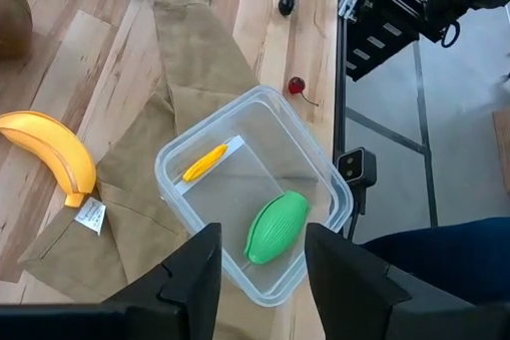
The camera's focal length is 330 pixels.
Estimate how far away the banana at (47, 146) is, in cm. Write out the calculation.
Physical size ≈ 9.0 cm
Endpoints: (15, 112), (91, 192)
Size in pixels = √((91 − 15)² + (192 − 112)²) = 110 px
Distance from the camera = focal length × physical size ÷ size in pixels = 330 × 9.0 ÷ 110 = 27.0 cm
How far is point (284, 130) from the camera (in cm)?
36.5
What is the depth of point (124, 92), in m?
0.347
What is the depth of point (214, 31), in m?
0.425
